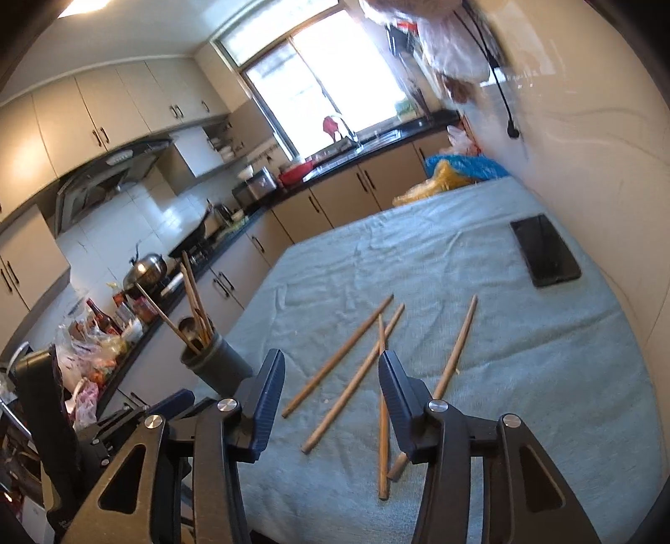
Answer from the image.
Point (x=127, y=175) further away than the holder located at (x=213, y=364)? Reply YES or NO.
YES
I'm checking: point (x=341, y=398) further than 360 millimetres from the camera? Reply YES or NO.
NO
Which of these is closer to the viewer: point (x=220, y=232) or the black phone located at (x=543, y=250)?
The black phone located at (x=543, y=250)
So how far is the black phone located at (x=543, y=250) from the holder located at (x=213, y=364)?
509 millimetres
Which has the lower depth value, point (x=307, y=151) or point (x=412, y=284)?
Point (x=412, y=284)
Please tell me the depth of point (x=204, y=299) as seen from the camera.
1170 millimetres
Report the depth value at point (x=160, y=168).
1495 millimetres
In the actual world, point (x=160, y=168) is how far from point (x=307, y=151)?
1285 millimetres
